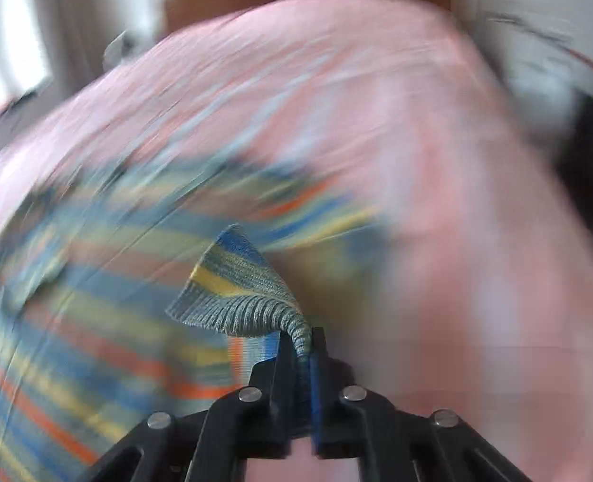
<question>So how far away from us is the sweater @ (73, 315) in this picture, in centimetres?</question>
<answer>18.7 centimetres</answer>
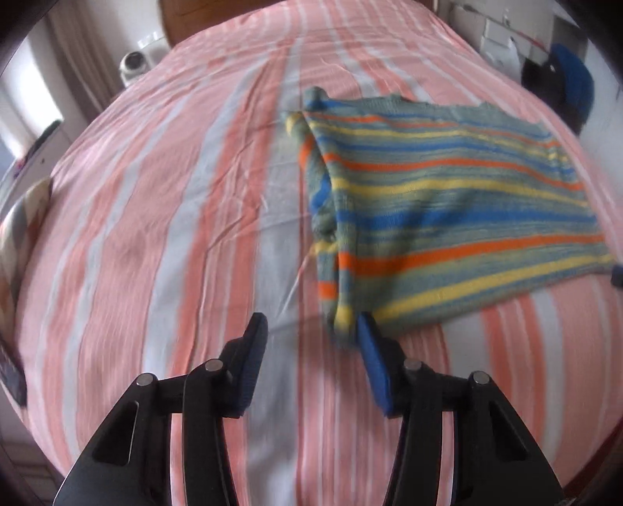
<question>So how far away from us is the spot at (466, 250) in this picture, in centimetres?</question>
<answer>13.1 centimetres</answer>
